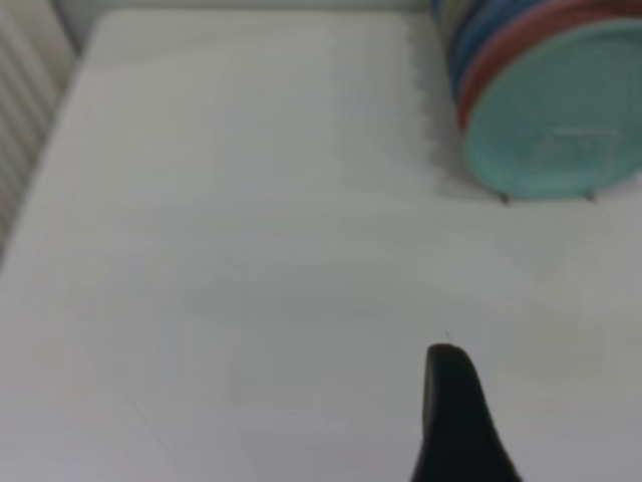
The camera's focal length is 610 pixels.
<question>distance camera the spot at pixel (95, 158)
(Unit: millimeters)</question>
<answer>639</answer>
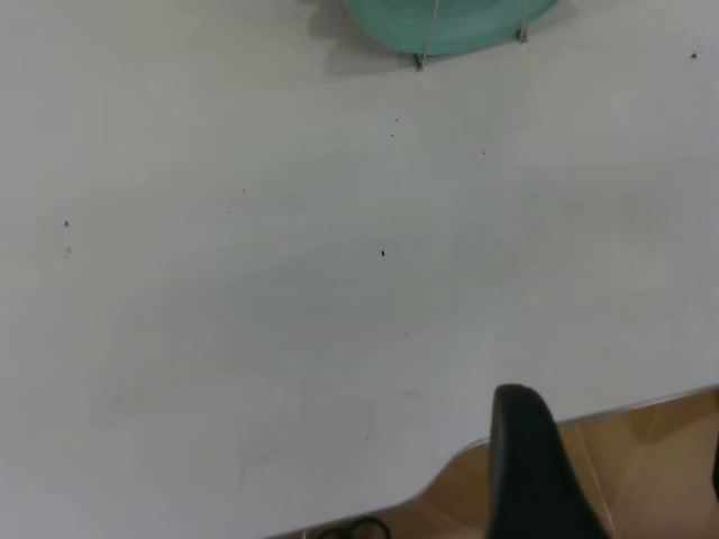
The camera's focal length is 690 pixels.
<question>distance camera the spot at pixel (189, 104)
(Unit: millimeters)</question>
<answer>502</answer>
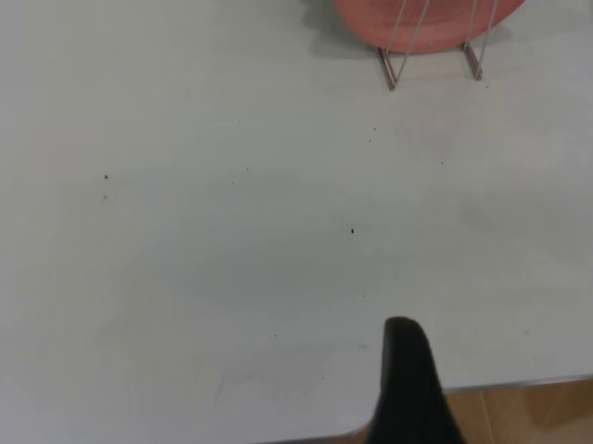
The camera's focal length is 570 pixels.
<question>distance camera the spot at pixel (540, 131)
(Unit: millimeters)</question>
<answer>510</answer>
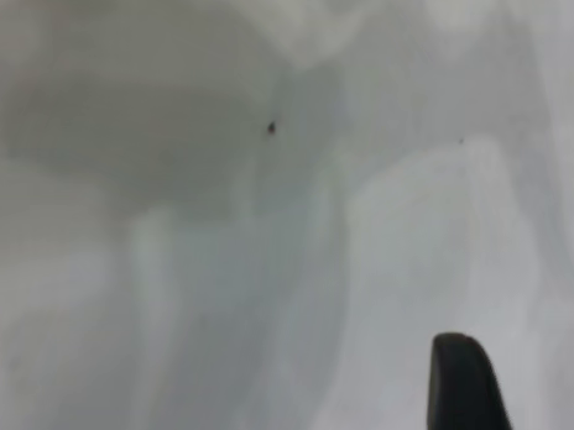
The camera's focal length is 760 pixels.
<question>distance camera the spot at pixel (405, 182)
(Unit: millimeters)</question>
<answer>388</answer>
